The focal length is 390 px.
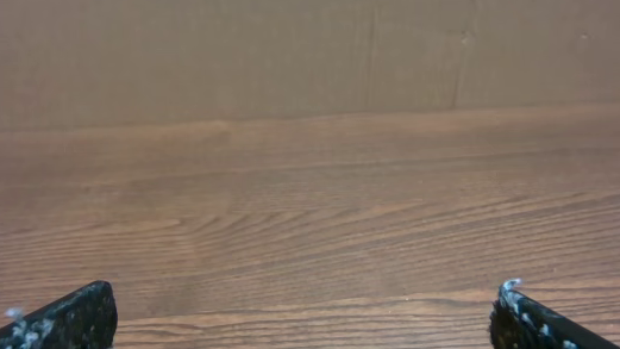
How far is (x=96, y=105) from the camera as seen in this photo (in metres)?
0.592

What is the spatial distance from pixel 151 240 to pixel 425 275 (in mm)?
254

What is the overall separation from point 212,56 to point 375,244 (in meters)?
0.380

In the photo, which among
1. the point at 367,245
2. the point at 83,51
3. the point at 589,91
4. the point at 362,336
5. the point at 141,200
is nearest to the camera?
the point at 362,336

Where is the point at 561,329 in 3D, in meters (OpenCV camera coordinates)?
(0.046, 0.029, 0.071)

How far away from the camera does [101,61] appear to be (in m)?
0.560

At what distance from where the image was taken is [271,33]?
0.563 metres

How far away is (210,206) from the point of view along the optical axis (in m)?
0.417

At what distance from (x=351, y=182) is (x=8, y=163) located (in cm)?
45.3

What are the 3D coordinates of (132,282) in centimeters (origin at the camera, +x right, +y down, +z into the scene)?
(-14.9, 9.1, 32.5)

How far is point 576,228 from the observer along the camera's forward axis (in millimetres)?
375

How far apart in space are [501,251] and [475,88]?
1.204 ft

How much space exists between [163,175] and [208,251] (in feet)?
0.528

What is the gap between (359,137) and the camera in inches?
21.80

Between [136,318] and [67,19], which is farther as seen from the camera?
[67,19]

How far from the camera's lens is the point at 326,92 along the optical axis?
0.615 metres

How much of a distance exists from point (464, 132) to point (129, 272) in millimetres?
465

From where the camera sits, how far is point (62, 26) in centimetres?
53.2

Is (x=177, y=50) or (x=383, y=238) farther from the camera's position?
(x=177, y=50)

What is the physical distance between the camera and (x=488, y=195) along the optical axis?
42.3 cm

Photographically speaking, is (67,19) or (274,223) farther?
(67,19)

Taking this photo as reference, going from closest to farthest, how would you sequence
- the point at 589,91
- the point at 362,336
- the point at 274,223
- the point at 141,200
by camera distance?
the point at 362,336 → the point at 274,223 → the point at 141,200 → the point at 589,91

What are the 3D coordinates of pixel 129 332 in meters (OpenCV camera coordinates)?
(-0.133, 0.116, 0.283)
